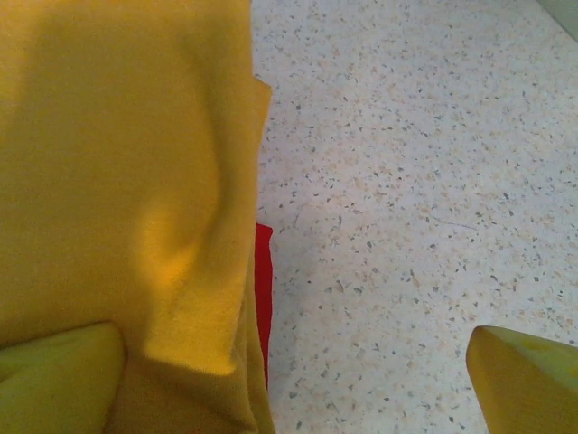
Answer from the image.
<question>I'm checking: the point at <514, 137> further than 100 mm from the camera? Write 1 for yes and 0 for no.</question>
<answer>1</answer>
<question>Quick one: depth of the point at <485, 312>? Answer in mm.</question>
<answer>Close to 175 mm.</answer>
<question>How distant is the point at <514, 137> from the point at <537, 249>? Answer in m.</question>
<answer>Straight line: 0.083 m.</answer>
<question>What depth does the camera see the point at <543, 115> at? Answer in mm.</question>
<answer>253 mm, roughly.</answer>
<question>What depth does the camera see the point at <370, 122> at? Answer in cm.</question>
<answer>22.2 cm, roughly.</answer>
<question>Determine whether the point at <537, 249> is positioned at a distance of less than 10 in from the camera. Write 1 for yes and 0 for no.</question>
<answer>1</answer>
